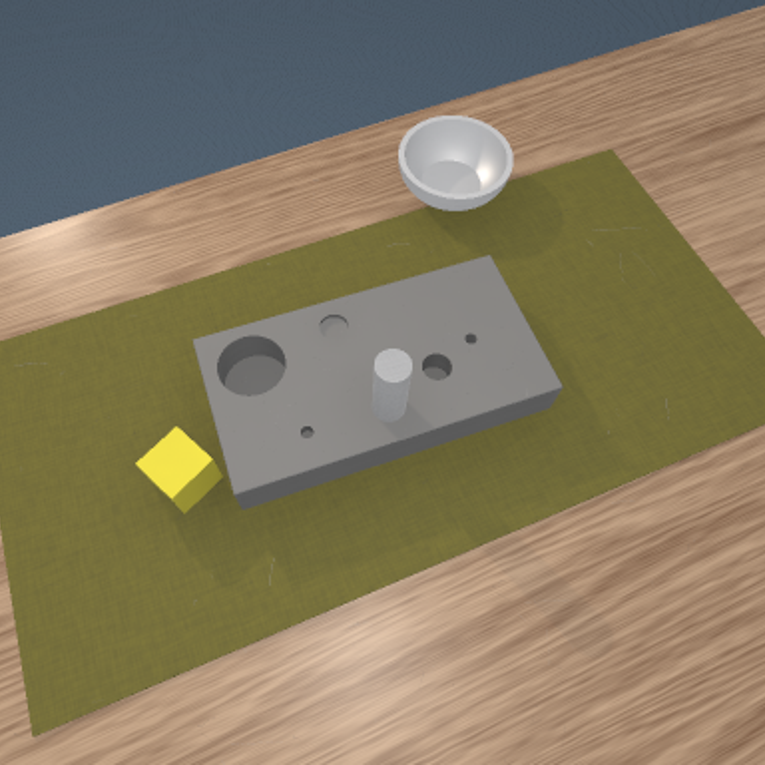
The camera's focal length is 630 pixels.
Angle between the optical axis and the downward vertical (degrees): 27
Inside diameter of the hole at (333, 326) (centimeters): 2
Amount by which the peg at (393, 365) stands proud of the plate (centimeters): 5
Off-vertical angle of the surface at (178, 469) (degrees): 90
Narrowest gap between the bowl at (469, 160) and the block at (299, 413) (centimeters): 5
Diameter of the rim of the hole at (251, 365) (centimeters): 4
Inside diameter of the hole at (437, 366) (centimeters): 2
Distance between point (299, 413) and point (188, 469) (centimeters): 7
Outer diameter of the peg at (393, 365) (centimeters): 2
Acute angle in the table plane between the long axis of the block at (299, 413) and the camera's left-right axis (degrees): 20
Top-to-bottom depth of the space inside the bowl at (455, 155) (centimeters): 3
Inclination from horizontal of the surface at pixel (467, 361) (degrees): 0
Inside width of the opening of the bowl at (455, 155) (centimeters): 7
